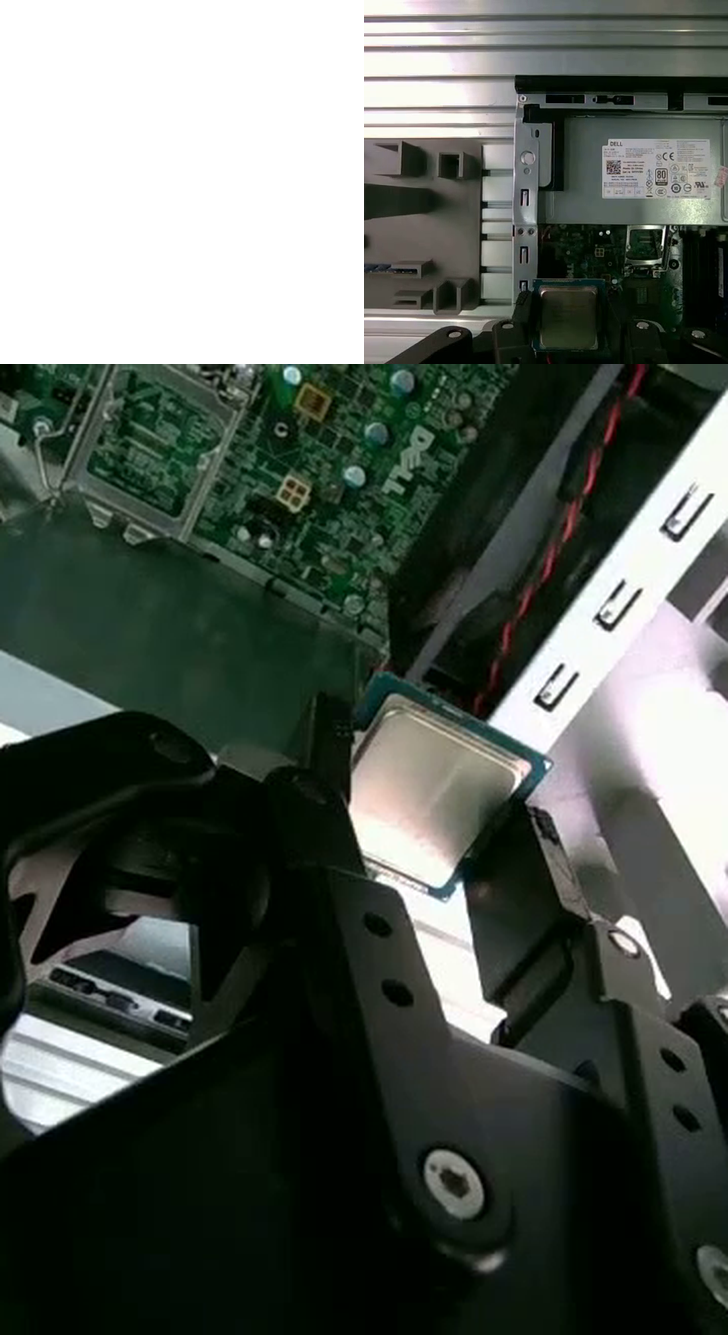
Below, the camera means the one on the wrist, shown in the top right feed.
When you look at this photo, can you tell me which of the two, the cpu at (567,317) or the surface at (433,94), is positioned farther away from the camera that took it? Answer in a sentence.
In this photo, of the cpu at (567,317) and the surface at (433,94), the more distant one is the surface at (433,94).

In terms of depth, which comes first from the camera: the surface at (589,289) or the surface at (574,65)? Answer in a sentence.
Looking at the surface at (589,289) and the surface at (574,65), what sits nearer the lens is the surface at (589,289).

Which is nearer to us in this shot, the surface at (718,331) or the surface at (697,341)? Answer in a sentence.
In this photo, of the surface at (718,331) and the surface at (697,341), the one closer to the camera is the surface at (697,341).

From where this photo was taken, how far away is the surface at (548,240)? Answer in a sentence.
The surface at (548,240) appears at a camera distance of 13.9 inches.

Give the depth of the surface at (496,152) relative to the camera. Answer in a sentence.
From the lens, the surface at (496,152) is about 14.8 inches away.

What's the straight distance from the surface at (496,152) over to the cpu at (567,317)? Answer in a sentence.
distance from the surface at (496,152) to the cpu at (567,317) is roughly 10.3 inches

